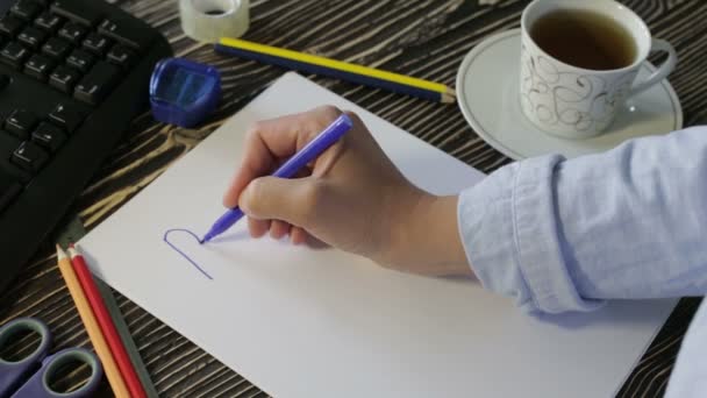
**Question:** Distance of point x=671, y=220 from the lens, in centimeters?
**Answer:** Point x=671, y=220 sits about 66.9 cm away.

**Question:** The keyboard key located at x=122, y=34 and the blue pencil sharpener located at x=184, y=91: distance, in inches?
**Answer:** Around 2.1 in.

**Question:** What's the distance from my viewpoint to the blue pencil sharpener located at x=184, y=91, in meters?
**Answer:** Around 0.784 m.

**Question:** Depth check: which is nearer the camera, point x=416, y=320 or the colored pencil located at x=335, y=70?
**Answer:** That would be point x=416, y=320.

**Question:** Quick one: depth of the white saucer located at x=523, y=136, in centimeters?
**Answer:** I'd say 78.7 cm.

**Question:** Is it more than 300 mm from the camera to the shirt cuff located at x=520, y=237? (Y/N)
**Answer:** Y

